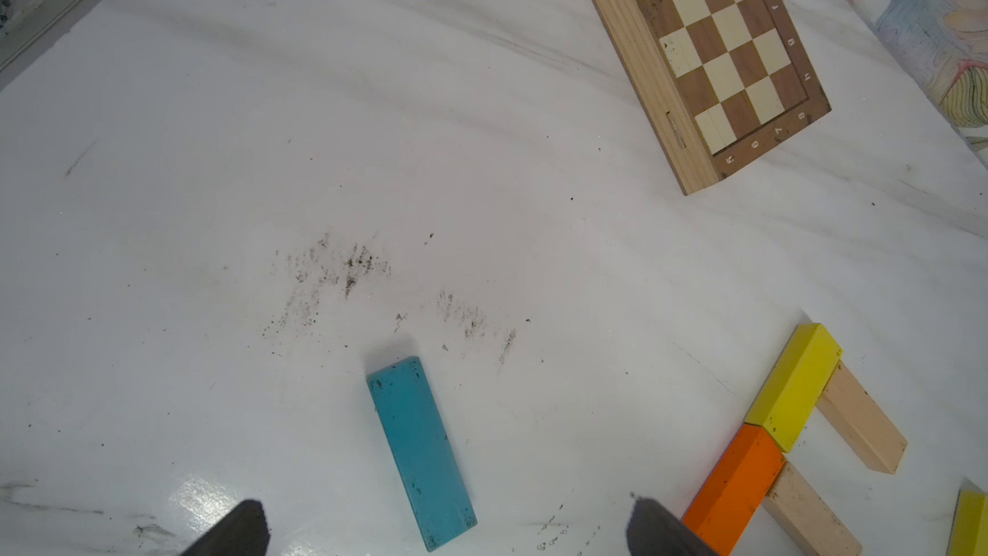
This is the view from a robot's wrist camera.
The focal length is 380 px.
Question: Check: the yellow block near (807, 362) lies to the left of the end effector? (yes/no)
Answer: No.

Question: How much does the wrist need to advance for the fingertips to be even with the orange block near (739, 482), in inches? A rough figure will do. Say it as you would aloud.
Answer: Four inches.

Question: Where does the teal-blue plank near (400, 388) sit, left or right, with respect to the gripper?
Answer: Left.

Question: Which way must you shift to be aligned with the orange block near (739, 482): left or right?
Answer: Right.

Question: remaining gripper advance to the teal-blue plank, in inches? A rough figure will do. Say it as you would aloud.
Answer: Four inches.

